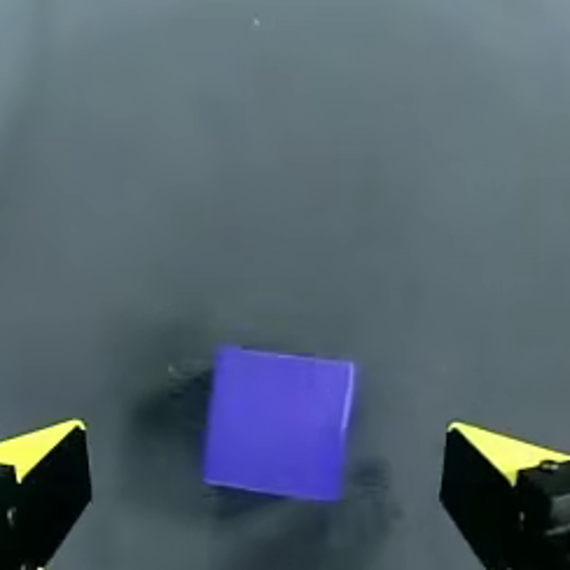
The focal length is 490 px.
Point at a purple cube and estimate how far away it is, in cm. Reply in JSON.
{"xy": [279, 405], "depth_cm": 10.0}
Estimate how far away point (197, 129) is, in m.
0.155
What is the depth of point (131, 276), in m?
0.143
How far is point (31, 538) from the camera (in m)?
0.073
